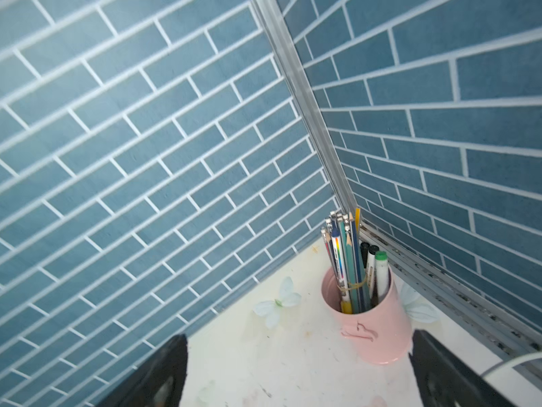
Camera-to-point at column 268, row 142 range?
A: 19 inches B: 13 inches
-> A
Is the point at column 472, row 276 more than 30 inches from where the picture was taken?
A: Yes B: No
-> B
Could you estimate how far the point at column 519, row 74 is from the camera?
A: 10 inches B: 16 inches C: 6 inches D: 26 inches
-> C
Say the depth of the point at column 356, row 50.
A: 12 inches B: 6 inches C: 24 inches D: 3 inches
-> A
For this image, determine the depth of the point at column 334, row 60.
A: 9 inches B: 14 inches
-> B
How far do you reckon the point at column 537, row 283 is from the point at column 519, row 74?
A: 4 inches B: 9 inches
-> B
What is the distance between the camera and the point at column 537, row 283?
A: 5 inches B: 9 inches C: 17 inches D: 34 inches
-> B
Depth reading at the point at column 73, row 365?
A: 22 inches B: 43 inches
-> A
